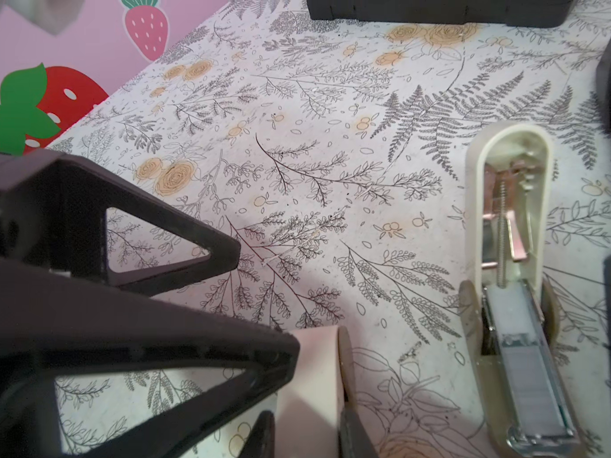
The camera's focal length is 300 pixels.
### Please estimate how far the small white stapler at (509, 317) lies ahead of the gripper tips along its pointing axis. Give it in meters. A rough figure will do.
0.03 m.

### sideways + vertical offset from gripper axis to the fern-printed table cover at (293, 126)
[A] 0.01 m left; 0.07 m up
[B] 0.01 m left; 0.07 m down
A

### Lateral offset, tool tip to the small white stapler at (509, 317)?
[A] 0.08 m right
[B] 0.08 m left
A

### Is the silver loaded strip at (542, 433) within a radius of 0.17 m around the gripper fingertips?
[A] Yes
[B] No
A

